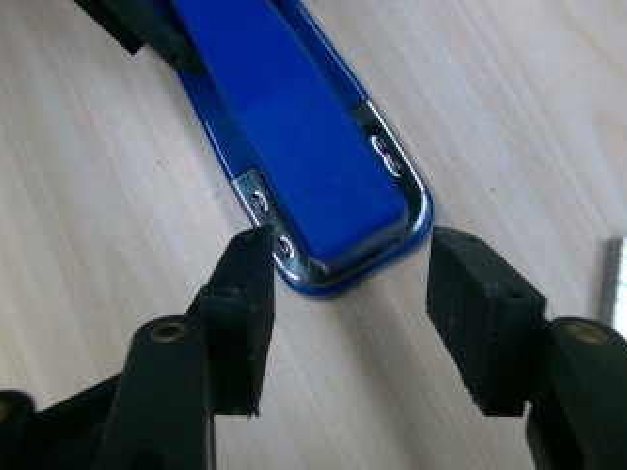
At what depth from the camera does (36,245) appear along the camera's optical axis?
0.164m

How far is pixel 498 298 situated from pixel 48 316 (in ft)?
0.530

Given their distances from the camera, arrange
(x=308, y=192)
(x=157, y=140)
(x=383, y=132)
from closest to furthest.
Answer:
(x=308, y=192)
(x=383, y=132)
(x=157, y=140)

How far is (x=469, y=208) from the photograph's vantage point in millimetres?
146

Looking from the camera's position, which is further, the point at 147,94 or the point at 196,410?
the point at 147,94

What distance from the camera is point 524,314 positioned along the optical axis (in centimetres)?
6.7

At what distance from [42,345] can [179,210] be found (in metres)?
0.073

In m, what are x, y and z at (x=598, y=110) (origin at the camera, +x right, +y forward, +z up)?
(0.098, 0.144, 0.043)

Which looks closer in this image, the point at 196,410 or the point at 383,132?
the point at 196,410

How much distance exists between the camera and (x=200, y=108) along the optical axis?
0.149 meters

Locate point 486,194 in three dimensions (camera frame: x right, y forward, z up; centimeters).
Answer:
(5.9, 14.5, 1.4)

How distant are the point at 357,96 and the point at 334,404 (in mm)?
104

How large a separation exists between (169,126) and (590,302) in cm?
16.1

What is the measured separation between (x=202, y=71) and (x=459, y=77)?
0.089 m

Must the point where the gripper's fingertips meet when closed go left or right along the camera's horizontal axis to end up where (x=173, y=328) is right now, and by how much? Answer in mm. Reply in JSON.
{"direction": "left", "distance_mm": 32}

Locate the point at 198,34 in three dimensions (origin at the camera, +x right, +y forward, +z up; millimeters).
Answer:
(-30, 111, 53)

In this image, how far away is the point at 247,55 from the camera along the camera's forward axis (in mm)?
87

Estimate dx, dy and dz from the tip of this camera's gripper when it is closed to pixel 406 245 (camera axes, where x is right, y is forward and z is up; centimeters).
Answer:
(1.7, 1.1, 0.3)

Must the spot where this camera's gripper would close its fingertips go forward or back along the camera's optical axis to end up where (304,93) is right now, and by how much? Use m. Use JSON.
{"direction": "back", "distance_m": 0.032}

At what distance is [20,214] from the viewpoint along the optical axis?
0.546ft

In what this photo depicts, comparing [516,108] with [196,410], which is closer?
[196,410]

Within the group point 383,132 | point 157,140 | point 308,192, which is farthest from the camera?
point 157,140

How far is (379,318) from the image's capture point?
14.6 cm

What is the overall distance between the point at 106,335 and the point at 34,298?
33 millimetres

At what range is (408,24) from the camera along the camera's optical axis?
155 mm

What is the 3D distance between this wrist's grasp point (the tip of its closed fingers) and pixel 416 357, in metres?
0.053

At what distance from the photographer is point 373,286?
5.78 inches
